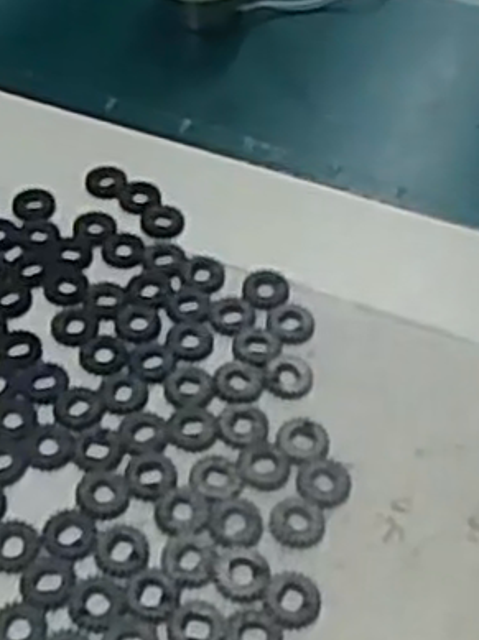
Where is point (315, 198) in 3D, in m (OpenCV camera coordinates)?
(0.019, -0.031, 0.292)

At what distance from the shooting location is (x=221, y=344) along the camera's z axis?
259 mm

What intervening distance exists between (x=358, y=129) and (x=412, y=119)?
1.6 cm

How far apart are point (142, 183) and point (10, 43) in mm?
75

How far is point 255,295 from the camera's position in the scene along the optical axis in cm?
26.8

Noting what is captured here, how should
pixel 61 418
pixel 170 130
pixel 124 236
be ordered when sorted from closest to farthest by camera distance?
pixel 61 418, pixel 124 236, pixel 170 130

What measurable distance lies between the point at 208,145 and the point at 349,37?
6.6 cm

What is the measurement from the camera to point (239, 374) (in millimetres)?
254

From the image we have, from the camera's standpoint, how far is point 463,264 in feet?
0.917

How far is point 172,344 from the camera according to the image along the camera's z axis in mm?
258

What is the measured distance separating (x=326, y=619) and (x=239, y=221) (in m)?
0.103

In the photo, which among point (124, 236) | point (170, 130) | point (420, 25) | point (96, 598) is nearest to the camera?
point (96, 598)

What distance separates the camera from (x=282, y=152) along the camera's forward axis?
11.89 inches

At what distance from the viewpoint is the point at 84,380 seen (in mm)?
252

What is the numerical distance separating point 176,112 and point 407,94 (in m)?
0.065

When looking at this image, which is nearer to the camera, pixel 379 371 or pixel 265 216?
pixel 379 371

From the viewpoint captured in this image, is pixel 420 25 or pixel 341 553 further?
pixel 420 25

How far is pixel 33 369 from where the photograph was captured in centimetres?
25.3

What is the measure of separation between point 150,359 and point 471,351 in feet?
0.232

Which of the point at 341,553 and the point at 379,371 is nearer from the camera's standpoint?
the point at 341,553

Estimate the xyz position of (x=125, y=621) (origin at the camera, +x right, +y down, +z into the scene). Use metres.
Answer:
(-0.021, 0.054, 0.218)

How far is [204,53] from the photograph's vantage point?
33.0cm

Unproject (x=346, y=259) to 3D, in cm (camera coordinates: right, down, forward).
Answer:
(2.5, -1.5, 27.9)
